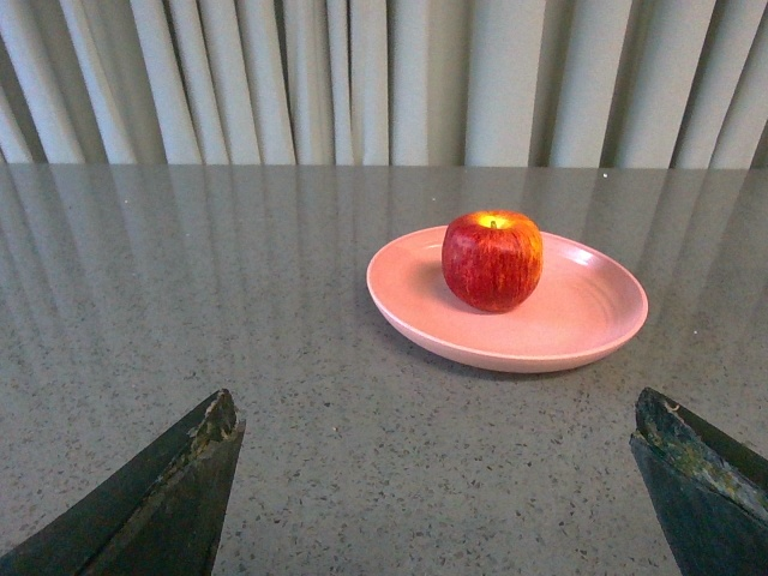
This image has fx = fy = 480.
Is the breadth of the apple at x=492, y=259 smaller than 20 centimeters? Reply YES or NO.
YES

